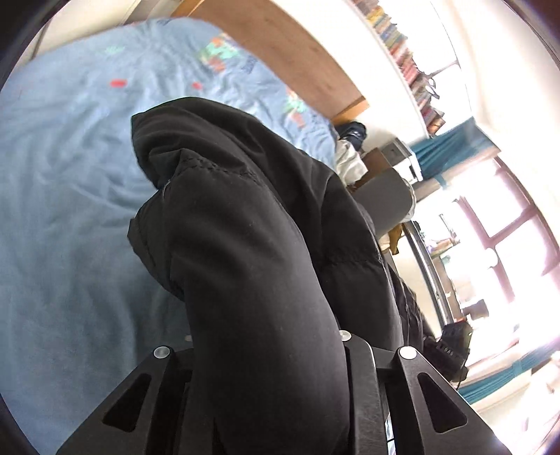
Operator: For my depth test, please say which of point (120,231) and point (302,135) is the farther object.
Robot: point (302,135)
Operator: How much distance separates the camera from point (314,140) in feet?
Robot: 3.8 feet
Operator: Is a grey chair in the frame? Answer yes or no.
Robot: yes
